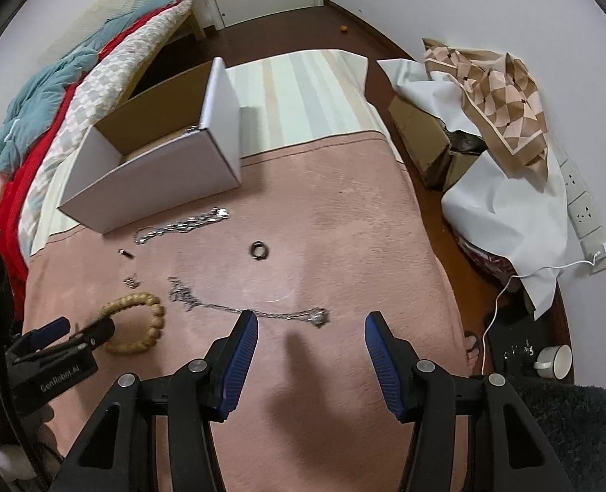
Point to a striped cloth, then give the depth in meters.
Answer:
[305,97], 0.237 meters

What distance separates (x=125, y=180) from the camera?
157mm

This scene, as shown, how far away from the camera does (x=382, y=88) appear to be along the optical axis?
85.5 cm

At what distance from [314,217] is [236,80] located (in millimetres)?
238

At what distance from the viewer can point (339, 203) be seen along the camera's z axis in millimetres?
183

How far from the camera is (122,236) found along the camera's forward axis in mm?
207

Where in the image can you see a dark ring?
[258, 250]

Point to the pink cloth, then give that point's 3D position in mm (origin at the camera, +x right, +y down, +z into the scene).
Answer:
[333,220], at (22, -18, 179)

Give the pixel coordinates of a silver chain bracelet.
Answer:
[182,228]

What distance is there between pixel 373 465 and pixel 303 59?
0.429 m

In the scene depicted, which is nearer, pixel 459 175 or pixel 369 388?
pixel 369 388

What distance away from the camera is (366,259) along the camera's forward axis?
165mm

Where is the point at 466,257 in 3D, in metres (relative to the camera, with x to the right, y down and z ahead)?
(0.428, 0.028, 0.562)

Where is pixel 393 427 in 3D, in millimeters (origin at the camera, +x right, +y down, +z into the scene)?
(56, 114, 122)

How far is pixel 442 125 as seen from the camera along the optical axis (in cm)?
49.0

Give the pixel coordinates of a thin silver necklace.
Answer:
(318,316)

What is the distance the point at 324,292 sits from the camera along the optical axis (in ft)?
0.529

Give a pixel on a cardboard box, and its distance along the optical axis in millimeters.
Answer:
[421,139], 560 millimeters

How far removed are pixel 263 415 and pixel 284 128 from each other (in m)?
0.238

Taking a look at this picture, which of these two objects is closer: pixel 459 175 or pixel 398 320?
pixel 398 320

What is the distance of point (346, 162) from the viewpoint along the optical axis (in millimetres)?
196

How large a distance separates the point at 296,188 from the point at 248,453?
0.654 feet
